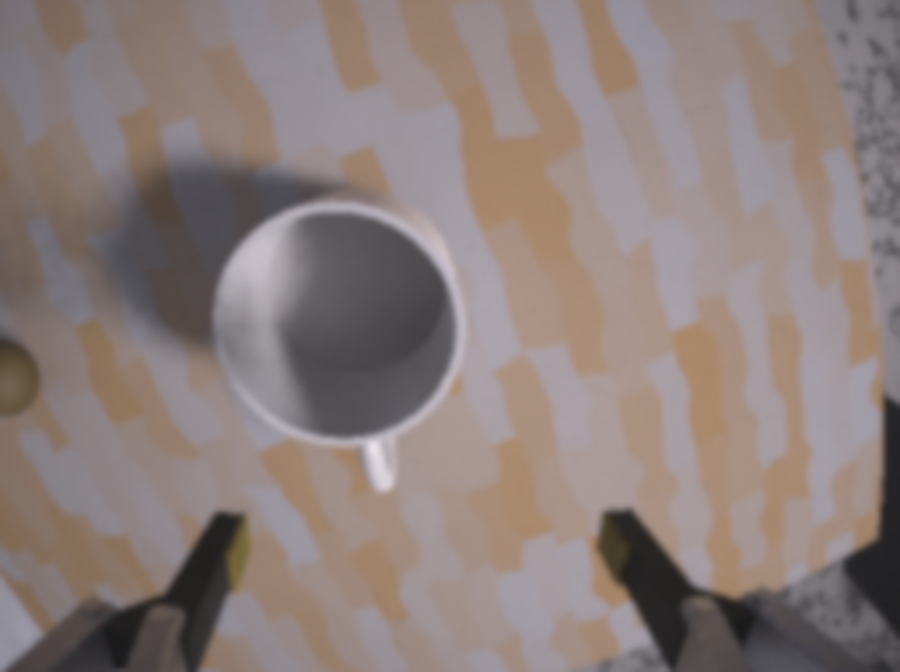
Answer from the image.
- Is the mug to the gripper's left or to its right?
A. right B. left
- B
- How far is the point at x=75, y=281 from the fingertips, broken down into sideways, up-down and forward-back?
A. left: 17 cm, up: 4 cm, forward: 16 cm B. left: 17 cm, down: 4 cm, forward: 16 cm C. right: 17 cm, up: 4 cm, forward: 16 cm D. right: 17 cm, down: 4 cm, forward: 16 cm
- A
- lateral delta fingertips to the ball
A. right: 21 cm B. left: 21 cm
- B
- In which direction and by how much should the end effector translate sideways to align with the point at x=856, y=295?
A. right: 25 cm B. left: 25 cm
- A
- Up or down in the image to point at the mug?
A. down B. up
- B
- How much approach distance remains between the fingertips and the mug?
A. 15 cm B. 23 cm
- A
